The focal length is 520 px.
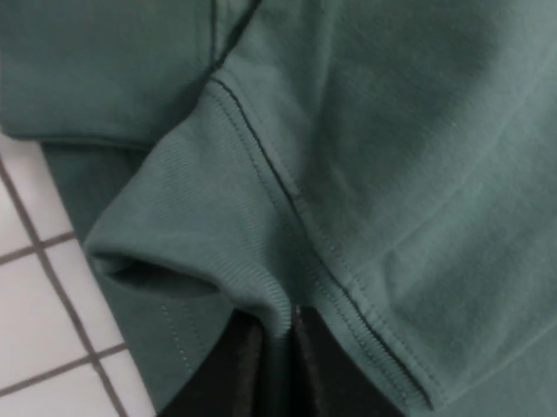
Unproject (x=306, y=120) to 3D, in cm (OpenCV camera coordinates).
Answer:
(0.8, -2.5, 14.7)

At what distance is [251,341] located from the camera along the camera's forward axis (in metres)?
0.096

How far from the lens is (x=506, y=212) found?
0.538 feet

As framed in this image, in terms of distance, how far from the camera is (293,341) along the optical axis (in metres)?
0.101

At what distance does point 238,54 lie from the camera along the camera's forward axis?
0.139 metres

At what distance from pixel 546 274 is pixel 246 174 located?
0.330ft

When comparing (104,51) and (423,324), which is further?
(423,324)

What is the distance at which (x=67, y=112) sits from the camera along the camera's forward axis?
0.133 metres

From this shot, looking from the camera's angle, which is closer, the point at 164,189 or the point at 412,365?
the point at 164,189

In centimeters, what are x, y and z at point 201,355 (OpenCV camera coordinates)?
(-2.3, 4.4, 15.7)

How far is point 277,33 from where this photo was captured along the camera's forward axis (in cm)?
14.0

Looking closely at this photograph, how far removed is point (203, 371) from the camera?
3.41 inches

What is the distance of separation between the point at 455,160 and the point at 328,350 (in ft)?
0.263

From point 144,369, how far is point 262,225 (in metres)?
0.059

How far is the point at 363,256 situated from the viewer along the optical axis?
0.500 feet

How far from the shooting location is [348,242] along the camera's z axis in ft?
0.493

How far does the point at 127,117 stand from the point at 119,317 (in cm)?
5.9

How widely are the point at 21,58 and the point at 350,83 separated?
0.085m

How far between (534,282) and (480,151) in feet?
0.157

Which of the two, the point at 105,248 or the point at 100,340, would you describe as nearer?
the point at 105,248

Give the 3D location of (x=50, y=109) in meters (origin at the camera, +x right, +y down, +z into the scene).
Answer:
(-0.058, -0.025, 0.132)
